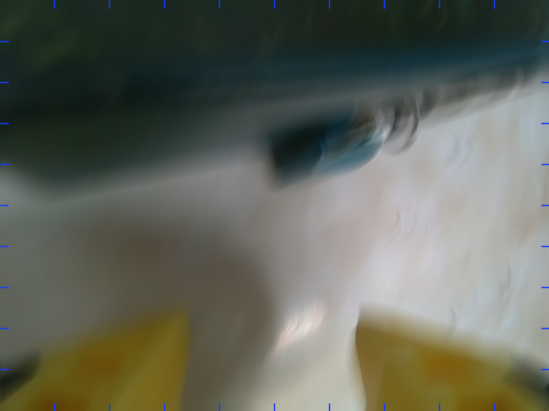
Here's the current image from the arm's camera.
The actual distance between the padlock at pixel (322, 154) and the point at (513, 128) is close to fifteen centimetres.
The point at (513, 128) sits eighteen centimetres from the camera.
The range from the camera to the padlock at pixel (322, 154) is nine centimetres.
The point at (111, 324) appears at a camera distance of nine centimetres.
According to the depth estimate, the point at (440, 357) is seven centimetres from the camera.
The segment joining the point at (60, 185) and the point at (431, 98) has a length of eight centimetres.
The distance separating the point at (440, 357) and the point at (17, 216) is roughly ten centimetres.
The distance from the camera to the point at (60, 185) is eight centimetres.
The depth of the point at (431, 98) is six centimetres.
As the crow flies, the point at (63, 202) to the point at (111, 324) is three centimetres.
